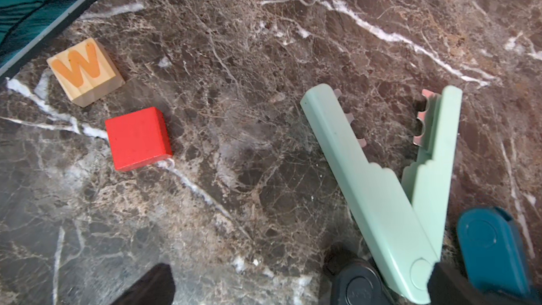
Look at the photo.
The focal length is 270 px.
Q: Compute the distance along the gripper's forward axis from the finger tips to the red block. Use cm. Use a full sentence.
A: The approach depth from the fingertips to the red block is about 7.9 centimetres.
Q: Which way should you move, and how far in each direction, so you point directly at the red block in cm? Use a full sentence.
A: To line the gripper up with the red block, it should move 9.8 centimetres to the left and 0.8 centimetres up.
